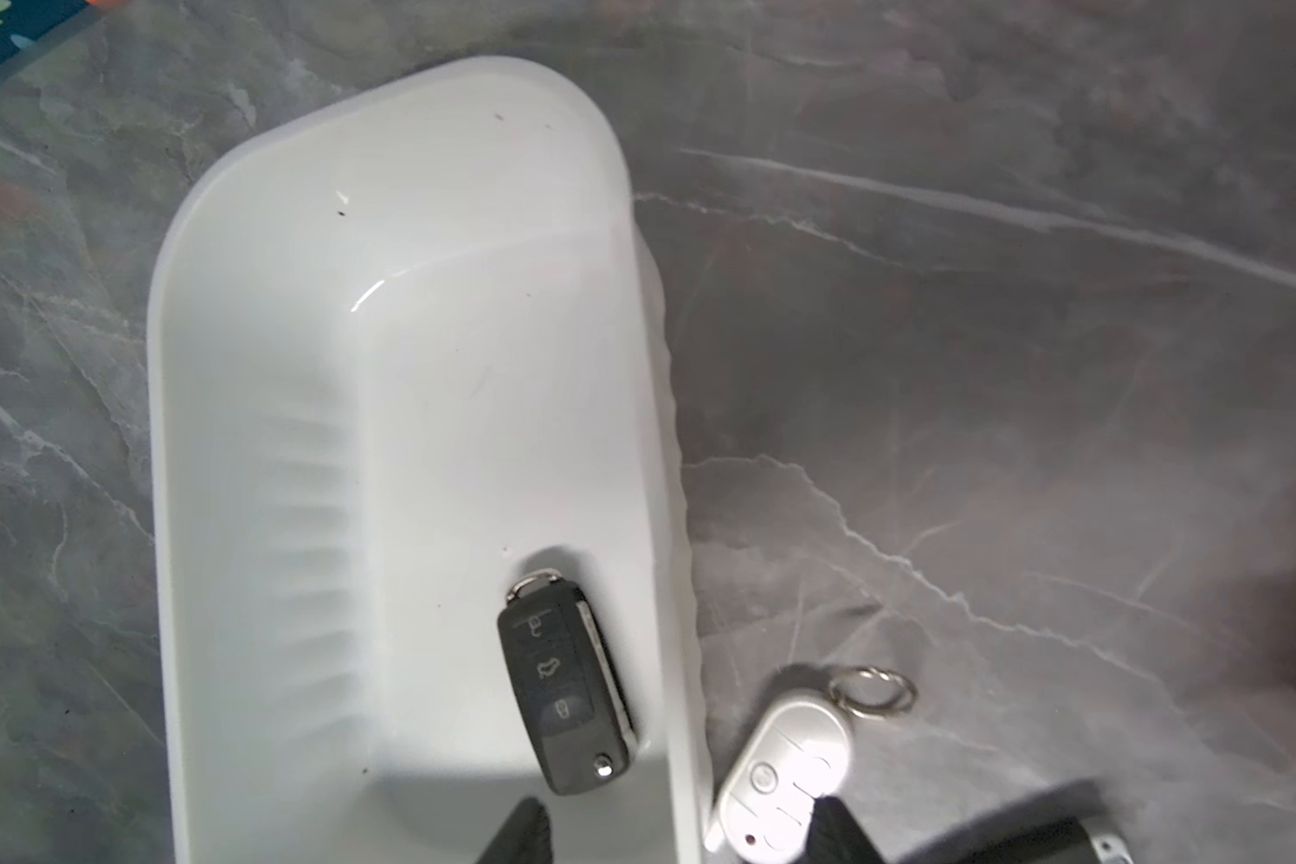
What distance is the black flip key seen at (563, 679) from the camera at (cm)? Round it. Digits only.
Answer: 19
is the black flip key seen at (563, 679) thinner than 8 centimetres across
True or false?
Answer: true
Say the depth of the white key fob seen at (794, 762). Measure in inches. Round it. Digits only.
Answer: 7
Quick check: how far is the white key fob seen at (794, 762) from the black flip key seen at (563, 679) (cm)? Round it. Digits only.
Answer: 8
